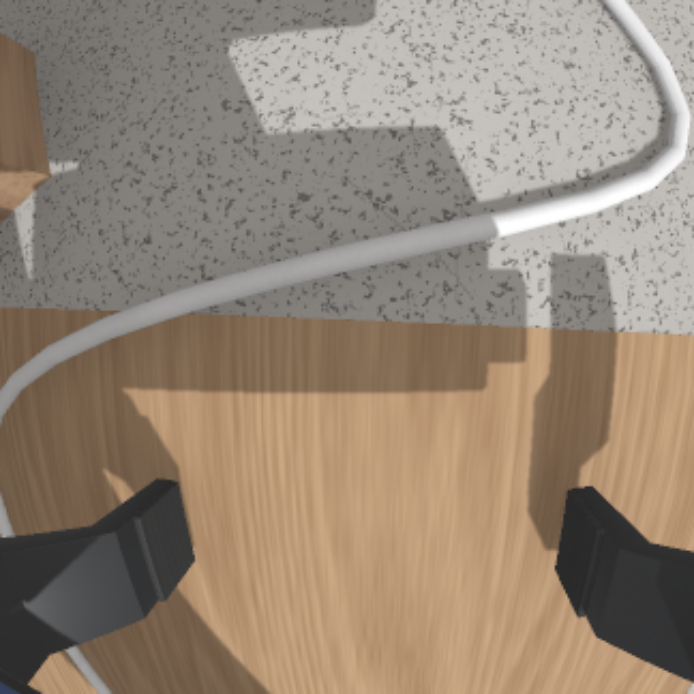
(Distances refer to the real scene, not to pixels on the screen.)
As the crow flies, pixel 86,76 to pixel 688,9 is 0.17 m.
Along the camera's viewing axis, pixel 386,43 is 0.08 m out.
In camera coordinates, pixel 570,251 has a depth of 0.08 m.
